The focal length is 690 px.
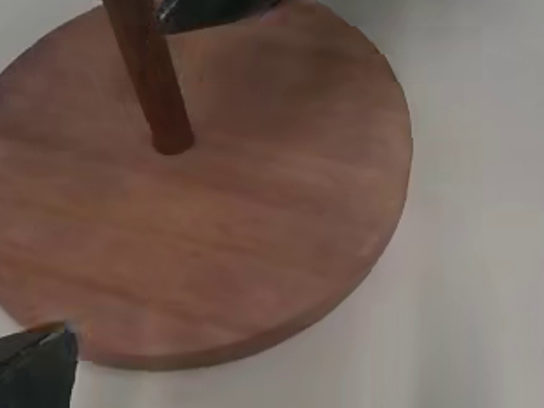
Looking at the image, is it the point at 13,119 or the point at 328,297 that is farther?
the point at 13,119

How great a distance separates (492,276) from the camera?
189mm

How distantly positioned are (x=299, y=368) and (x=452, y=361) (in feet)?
0.13

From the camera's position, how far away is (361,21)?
248 mm

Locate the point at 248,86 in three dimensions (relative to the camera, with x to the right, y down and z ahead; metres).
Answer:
(-0.008, -0.037, 0.225)

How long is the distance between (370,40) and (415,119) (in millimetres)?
31

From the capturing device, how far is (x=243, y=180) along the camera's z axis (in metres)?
0.20

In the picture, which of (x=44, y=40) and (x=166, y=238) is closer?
(x=166, y=238)

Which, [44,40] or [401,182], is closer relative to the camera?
[401,182]

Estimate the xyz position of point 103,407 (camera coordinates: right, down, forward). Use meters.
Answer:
(-0.045, 0.054, 0.178)

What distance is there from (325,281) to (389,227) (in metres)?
0.03

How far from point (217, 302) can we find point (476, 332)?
0.227 ft

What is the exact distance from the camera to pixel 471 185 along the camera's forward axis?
206 millimetres

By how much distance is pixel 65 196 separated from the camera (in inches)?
8.21

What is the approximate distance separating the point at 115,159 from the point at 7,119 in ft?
0.14

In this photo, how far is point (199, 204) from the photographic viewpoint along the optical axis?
0.20 metres

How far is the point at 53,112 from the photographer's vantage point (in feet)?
0.74

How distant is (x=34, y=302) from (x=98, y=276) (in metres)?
0.02

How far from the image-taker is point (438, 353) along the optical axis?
0.18 m

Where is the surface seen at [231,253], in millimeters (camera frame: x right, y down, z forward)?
(-11, 14, 191)

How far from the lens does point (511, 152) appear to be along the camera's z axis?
21.2 cm
